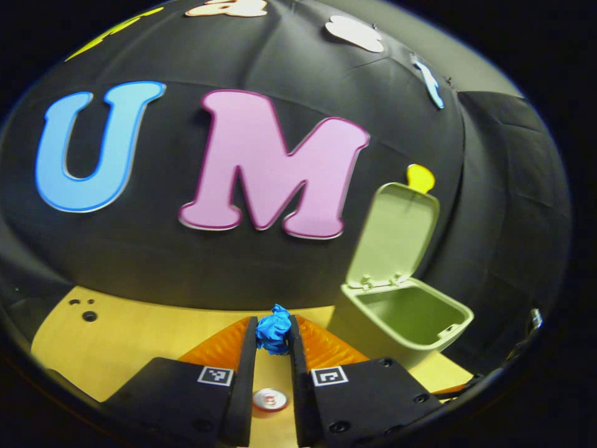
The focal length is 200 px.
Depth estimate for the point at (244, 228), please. Somewhere near 394 millimetres.
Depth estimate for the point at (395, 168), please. Somewhere near 460 millimetres.
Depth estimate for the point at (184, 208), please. Somewhere near 335 millimetres.
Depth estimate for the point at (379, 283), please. Somewhere near 323 millimetres.
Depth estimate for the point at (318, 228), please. Somewhere near 451 millimetres.
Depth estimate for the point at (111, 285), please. Somewhere near 320 millimetres.
